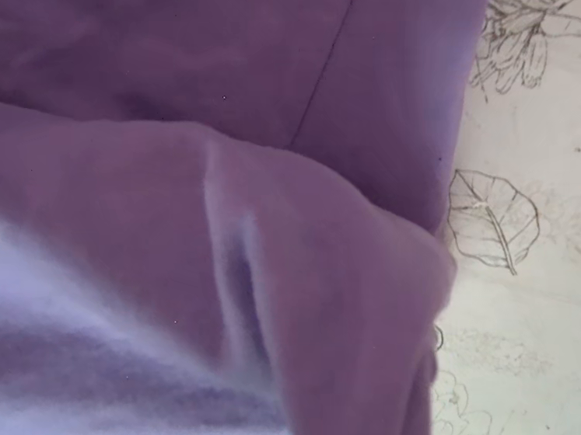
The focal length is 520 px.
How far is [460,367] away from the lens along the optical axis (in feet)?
0.772

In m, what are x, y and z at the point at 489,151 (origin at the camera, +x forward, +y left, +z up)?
(0.182, -0.073, 0.022)

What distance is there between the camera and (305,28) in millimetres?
155

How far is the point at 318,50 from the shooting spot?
0.519 feet

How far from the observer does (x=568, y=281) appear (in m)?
0.205

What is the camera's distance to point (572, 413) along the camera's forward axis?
240mm

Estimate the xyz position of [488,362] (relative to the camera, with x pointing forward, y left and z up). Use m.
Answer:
(0.232, -0.088, -0.058)

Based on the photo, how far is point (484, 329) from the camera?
223 mm

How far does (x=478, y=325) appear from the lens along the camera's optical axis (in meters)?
0.223

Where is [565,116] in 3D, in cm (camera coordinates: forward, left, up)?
(17.1, -9.7, 3.3)

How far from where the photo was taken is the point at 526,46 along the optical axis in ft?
0.528

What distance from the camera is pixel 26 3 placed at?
159mm
